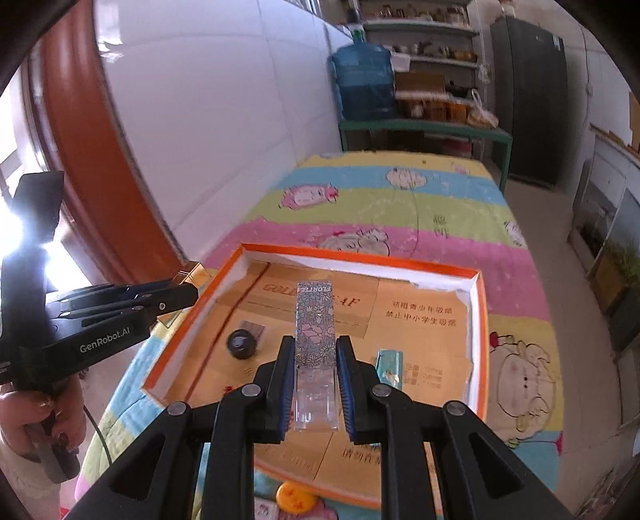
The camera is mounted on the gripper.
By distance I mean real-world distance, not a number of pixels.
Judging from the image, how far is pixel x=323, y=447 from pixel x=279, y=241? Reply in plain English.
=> The distance separating pixel x=323, y=447 and pixel x=279, y=241 is roughly 28.8 centimetres.
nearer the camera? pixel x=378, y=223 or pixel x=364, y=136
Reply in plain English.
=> Measured from the camera, the closer of pixel x=378, y=223 and pixel x=364, y=136 is pixel x=378, y=223.
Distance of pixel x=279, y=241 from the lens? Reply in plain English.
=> The distance from the camera to pixel x=279, y=241 comes out to 36.8 centimetres.
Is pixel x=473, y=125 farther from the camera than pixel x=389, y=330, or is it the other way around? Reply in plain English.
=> Looking at pixel x=473, y=125 and pixel x=389, y=330, the one further back is pixel x=473, y=125.
